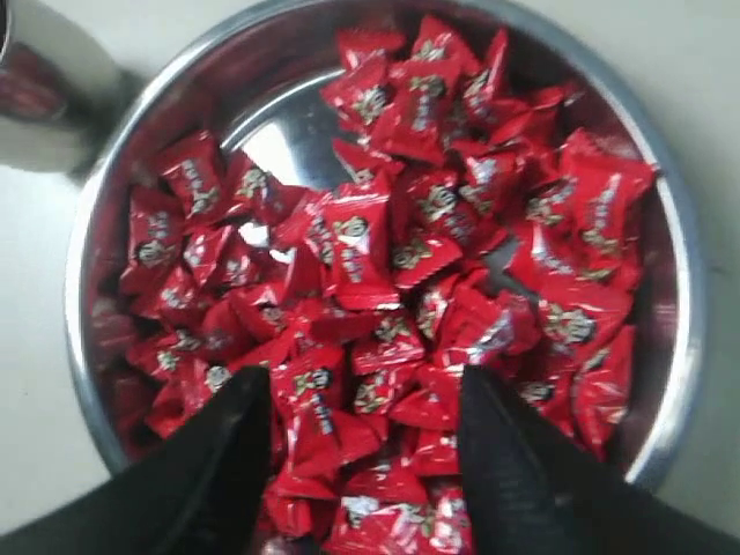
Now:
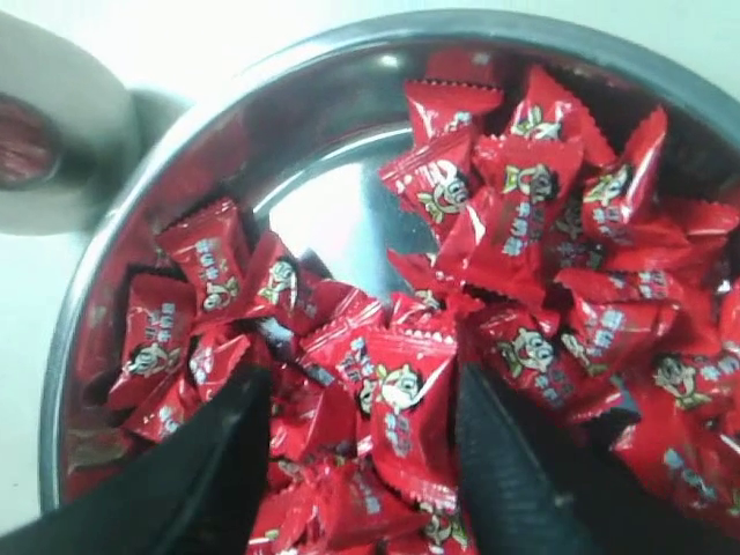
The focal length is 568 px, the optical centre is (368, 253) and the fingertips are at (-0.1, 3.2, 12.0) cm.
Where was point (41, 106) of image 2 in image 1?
[52, 59]
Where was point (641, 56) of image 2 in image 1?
out of view
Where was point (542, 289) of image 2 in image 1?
[442, 155]
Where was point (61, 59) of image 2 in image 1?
[64, 28]
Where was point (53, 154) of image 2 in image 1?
[60, 99]
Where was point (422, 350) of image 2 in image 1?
[364, 204]
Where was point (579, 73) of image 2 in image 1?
[454, 15]
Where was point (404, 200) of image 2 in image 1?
[341, 112]
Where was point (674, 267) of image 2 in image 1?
[524, 128]
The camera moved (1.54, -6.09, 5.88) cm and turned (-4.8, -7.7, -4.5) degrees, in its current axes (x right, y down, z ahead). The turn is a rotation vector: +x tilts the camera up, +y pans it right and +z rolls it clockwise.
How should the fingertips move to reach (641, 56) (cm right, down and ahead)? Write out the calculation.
Same point in image 1: out of view, so can't triangulate
Depth by eye ≈ 13.5 cm
Right of the camera = (x - centre x) · depth / focal length = (641 - 368) · 13.5 / 568 = 6.5 cm
Down from the camera = (y - centre y) · depth / focal length = (56 - 253) · 13.5 / 568 = -4.7 cm
Offset = (right, down, depth) - fingertips = (6.5, -4.7, 13.5) - (-0.1, 3.2, 12.0) = (6.6, -7.9, 1.5) cm
Between the fingers? no
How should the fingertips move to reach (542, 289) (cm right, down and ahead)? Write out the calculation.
Same point in image 1: (442, 155)
Lens distortion: small
Without the rotation = (442, 155) rotated by (4.8, 7.7, 4.5) degrees = (533, 111)
Shift in y = 111 - 289 = -178 px
Pixels from centre = 111 - 253 = -142 px
Depth = (focal length · move down - pixels from centre · move ahead) / shift = (568 · (-6.09) - (-142) · 5.88) / (-178) = (-3459.12 - (-834.96)) / (-178) = -2624.16 / (-178) = 14.7 cm
Right of the camera = (x - centre x) · depth / focal length = (542 - 368) · 14.7 / 568 = 4.5 cm
Down from the camera = (y - centre y) · depth / focal length = (289 - 253) · 14.7 / 568 = 0.9 cm
Offset = (right, down, depth) - fingertips = (4.5, 0.9, 14.7) - (-0.1, 3.2, 12.0) = (4.6, -2.3, 2.7) cm
Between the fingers? no
